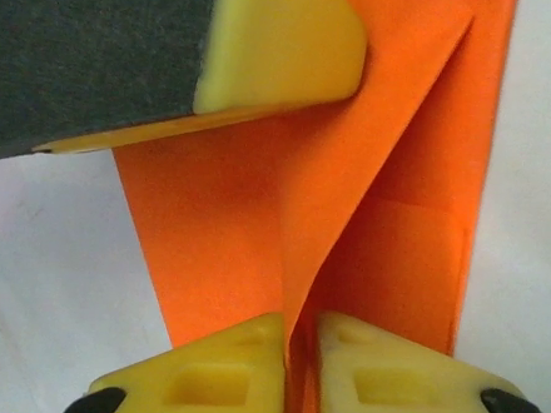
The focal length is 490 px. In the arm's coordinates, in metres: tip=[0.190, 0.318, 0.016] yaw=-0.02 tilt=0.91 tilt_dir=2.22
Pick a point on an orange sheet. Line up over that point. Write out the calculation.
Orange sheet: at (274, 212)
Where the gripper would land: (328, 333)
Offset right in the picture ≈ -0.014 m
Offset up in the picture ≈ 0.026 m
Picture right, in the arm's axes = (cos(yaw), sin(yaw)) = (cos(-0.02), sin(-0.02)) = (1.000, -0.020)
Picture up, in the arm's axes = (-sin(yaw), cos(yaw)) = (0.020, 1.000)
Move = offset right × picture right + offset up × picture up = -0.014 × (1.000, -0.020) + 0.026 × (0.020, 1.000) = (-0.013, 0.026) m
Goal = tip + move = (0.190, 0.318) + (-0.013, 0.026) = (0.177, 0.344) m
Distance to move = √((-0.013)² + 0.026²) = 0.029 m
Lined up before moving (within 0.02 m)? 0.029 ≥ 0.02, so no
